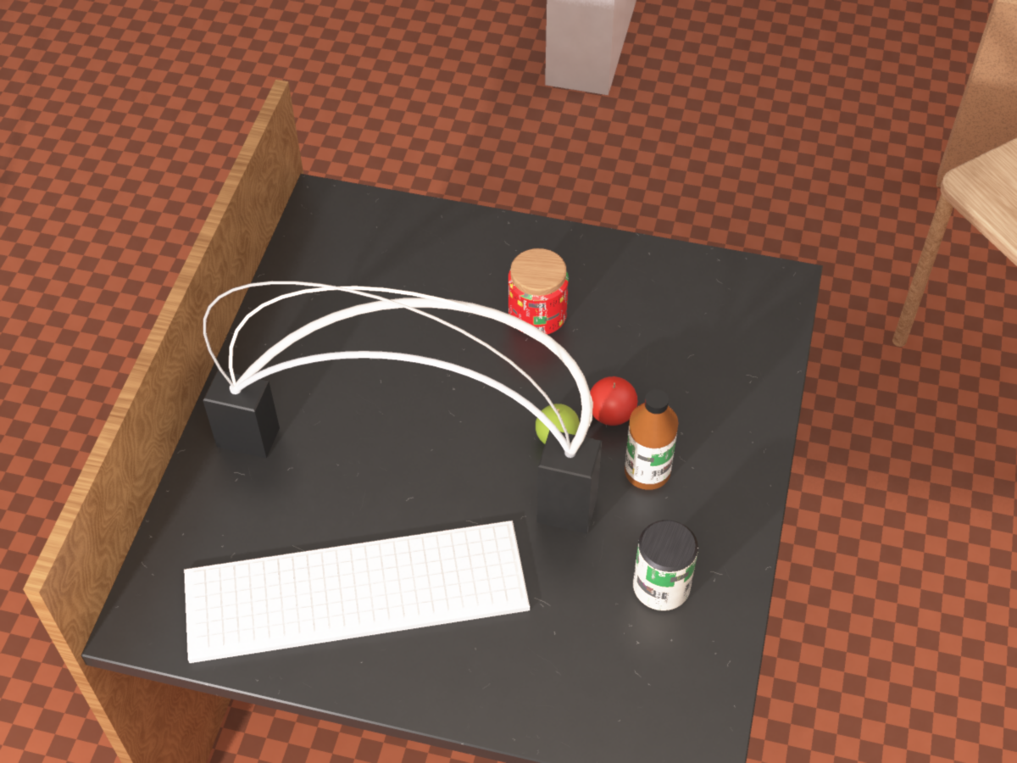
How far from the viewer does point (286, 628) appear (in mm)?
1850

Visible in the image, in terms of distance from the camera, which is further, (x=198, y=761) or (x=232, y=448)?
(x=198, y=761)

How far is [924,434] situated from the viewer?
2.843m

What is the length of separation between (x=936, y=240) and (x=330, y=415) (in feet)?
4.158

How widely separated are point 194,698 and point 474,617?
678 millimetres

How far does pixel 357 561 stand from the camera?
1907 millimetres

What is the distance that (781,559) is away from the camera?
105.49 inches

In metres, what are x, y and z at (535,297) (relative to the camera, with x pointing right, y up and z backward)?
(0.038, 0.119, -2.077)

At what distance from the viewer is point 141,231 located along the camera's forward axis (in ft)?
10.393

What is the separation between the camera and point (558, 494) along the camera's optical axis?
6.193 ft

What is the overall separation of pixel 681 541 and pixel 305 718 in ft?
3.162

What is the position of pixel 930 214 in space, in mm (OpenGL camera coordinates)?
(921, 365, -3187)

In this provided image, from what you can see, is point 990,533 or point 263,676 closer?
point 263,676

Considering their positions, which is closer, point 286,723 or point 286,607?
point 286,607

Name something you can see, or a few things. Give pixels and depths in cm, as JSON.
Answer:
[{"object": "bottle", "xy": [651, 442], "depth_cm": 189.8}, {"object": "keyboard", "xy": [352, 591], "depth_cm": 188.1}]

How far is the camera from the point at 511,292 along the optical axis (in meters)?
2.100

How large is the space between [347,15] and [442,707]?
7.314ft

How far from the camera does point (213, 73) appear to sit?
3467mm
